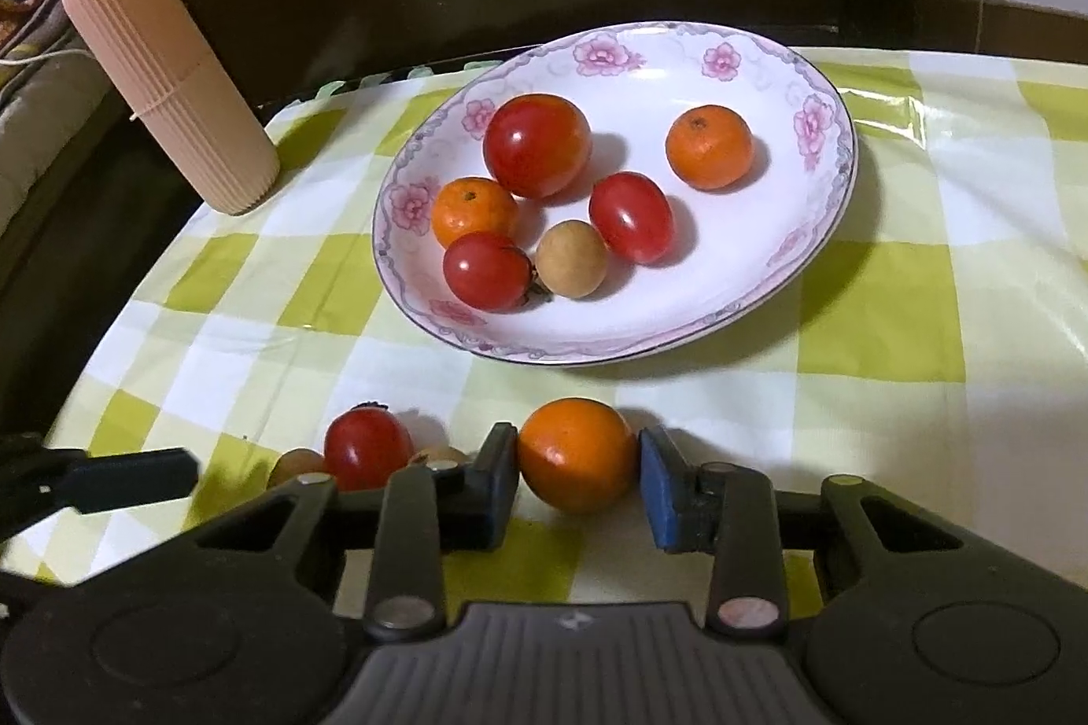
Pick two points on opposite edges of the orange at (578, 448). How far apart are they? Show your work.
True span ≈ 2.8 cm
Endpoints: (578, 398), (578, 513)
Span in the image = 513 - 398 = 115 px
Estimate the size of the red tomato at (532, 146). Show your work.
True span ≈ 4.1 cm
Endpoints: (500, 183), (571, 103)
Span in the image = sqrt((571 - 500)^2 + (183 - 103)^2) = 107 px
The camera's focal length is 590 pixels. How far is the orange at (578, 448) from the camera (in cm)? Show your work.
Depth = focal length * true span / span in the image = 590 * 2.8 / 115 = 14.4 cm
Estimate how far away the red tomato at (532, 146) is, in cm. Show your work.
Depth = focal length * true span / span in the image = 590 * 4.1 / 107 = 22.6 cm
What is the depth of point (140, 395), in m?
0.25
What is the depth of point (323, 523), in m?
0.08
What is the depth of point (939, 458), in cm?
14.1
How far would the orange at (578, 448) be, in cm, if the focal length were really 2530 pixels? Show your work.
Depth = focal length * true span / span in the image = 2530 * 2.8 / 115 = 61.6 cm
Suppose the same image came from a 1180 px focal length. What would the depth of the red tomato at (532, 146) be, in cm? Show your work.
Depth = focal length * true span / span in the image = 1180 * 4.1 / 107 = 45.2 cm
